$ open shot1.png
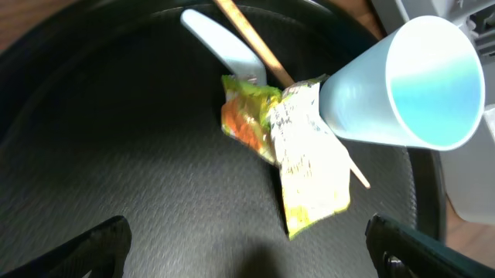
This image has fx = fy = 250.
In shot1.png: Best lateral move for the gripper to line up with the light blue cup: right.
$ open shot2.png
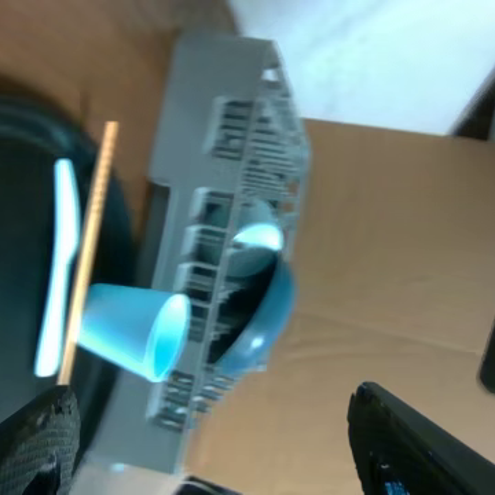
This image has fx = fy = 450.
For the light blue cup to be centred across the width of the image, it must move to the right.
